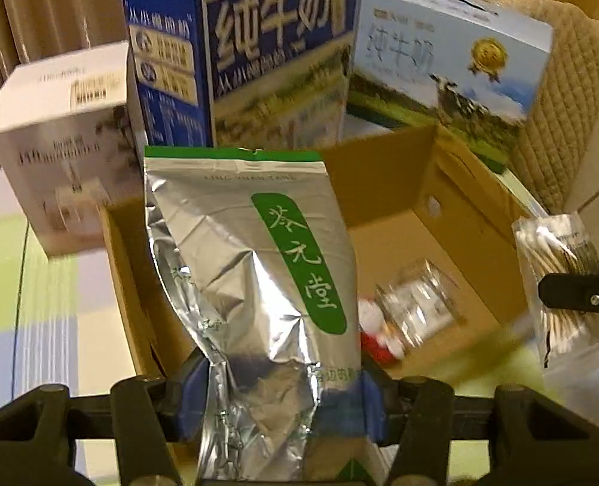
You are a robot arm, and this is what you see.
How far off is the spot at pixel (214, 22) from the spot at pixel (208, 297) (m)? 0.228 m
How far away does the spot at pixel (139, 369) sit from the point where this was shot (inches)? 9.6 in
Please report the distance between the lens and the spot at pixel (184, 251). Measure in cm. 14.3 cm
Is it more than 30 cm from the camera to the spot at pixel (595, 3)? yes
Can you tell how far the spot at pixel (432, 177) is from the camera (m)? 0.469 m
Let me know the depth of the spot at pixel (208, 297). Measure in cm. 13.6 cm
